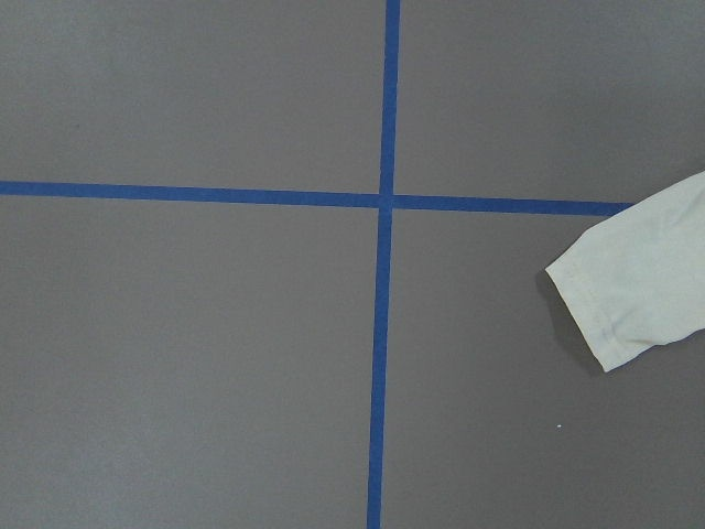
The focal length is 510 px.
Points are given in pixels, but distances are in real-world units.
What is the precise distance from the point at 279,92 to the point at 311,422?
240 mm

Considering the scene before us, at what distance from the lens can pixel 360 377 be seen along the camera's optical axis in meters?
0.372

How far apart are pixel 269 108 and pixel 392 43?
99 mm

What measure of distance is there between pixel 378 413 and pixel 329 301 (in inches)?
3.51

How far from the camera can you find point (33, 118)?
0.370 meters

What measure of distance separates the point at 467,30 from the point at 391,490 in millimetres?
336

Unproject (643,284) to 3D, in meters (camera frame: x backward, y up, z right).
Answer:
(-0.360, -0.012, 0.205)

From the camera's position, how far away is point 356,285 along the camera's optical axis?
1.214 feet

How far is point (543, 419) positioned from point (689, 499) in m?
0.123

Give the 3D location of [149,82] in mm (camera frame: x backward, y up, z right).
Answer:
(-368, 133, -147)

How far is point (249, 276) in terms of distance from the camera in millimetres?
371

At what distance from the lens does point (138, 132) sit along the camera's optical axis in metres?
0.369

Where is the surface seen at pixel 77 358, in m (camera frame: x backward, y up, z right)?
(-0.375, -0.067, -0.202)

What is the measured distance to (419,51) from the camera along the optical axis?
36.5cm

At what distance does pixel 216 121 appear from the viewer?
1.208 feet

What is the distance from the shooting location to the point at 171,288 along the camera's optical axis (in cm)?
37.2

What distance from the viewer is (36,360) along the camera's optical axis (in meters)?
0.376

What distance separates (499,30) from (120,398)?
1.251 feet
